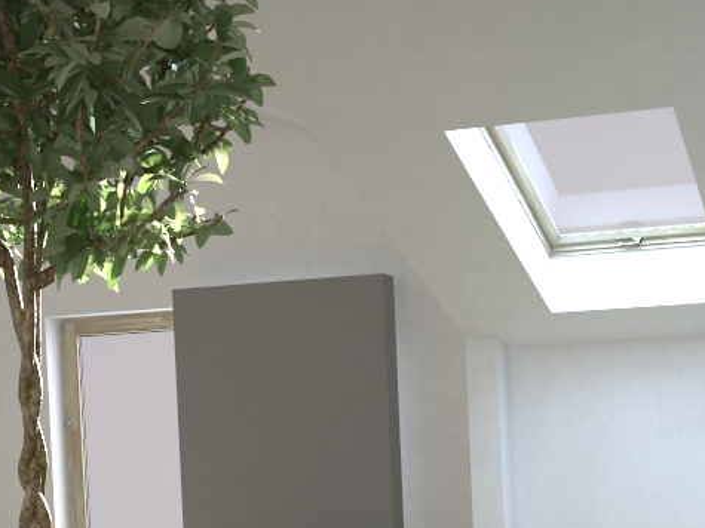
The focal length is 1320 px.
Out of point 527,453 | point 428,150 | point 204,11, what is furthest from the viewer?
point 527,453

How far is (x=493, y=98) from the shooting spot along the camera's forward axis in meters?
5.86

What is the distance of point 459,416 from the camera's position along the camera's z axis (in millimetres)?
9053

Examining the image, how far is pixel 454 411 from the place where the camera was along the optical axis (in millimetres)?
9074

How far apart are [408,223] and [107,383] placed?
4308 mm

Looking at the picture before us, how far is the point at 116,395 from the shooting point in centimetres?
1042

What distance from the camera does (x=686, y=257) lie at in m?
7.31

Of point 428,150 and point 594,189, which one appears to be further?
point 594,189

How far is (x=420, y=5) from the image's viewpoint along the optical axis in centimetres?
539

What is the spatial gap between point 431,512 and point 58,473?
3068 mm

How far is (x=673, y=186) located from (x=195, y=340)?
3.95 meters

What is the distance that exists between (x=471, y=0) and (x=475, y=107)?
701mm

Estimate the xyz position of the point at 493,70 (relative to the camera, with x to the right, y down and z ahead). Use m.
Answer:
(0.60, -0.80, 5.68)

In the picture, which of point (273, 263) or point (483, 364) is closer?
point (483, 364)

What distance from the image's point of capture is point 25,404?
2.01 metres

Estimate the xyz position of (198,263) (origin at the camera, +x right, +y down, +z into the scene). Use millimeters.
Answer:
(-1107, 12, 10001)

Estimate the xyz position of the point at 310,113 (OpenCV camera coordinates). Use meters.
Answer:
(-0.17, -0.66, 6.16)

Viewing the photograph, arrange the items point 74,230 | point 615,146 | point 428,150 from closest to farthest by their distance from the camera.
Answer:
point 74,230 → point 428,150 → point 615,146

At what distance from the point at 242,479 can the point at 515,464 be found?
2.23 m

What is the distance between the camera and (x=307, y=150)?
9.74 meters

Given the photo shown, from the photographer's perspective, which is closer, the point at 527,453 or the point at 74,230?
the point at 74,230

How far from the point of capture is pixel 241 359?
942 centimetres

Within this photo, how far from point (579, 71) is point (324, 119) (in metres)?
1.22
